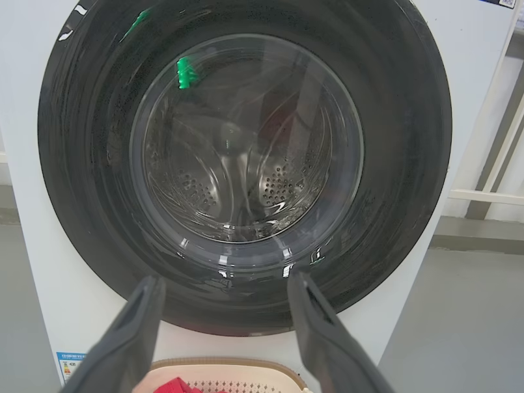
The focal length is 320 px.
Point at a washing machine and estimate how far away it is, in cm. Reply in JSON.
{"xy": [237, 131], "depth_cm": 41.5}
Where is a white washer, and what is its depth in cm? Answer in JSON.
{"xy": [29, 25], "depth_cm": 30.9}
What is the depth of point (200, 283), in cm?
44.6
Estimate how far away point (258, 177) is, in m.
0.45
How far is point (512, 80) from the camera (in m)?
1.13
